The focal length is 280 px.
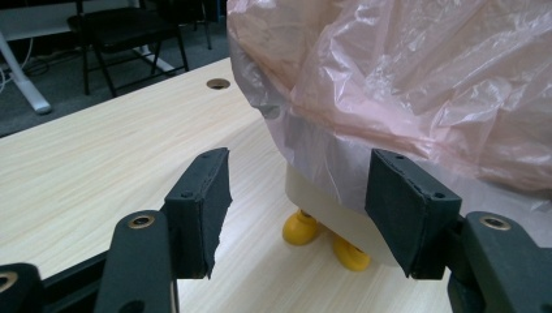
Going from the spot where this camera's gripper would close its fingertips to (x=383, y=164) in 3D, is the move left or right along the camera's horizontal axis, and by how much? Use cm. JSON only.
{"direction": "right", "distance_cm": 2.5}

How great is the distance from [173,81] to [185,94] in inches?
2.38

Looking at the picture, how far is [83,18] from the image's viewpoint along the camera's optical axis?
126.9cm

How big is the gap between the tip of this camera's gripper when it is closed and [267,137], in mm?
368

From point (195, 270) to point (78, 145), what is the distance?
44.3 cm

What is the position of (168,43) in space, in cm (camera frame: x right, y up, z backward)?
(-85.3, 90.0, -223.7)

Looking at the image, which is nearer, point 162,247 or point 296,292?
point 162,247

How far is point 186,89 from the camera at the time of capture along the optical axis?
571mm

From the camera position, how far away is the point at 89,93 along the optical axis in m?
1.656

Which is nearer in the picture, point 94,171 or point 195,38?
point 94,171

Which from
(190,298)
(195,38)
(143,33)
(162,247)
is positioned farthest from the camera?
(195,38)

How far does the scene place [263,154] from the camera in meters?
0.445

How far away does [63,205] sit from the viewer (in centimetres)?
34.2

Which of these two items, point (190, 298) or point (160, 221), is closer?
point (160, 221)

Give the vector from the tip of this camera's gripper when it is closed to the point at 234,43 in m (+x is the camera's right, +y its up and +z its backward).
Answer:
(-0.040, 0.091, -0.096)

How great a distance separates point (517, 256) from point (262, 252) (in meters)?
0.286

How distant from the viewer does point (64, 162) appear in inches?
15.50

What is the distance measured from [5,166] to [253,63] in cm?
39.5

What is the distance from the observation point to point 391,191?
8.7 cm

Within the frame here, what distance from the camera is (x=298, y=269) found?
0.310 metres

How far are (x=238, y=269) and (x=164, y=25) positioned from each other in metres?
1.462

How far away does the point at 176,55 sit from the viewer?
2092mm

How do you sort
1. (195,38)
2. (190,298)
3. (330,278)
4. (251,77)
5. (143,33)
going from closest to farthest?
(251,77)
(190,298)
(330,278)
(143,33)
(195,38)

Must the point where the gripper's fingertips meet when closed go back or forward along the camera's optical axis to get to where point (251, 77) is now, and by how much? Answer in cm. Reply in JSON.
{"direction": "forward", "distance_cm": 9.9}

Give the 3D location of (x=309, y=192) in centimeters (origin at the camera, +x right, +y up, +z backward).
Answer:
(3.2, -3.4, -27.0)

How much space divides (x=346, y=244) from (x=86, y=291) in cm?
29.3

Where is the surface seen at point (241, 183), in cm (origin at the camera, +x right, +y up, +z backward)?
(-4.8, -3.7, -39.6)
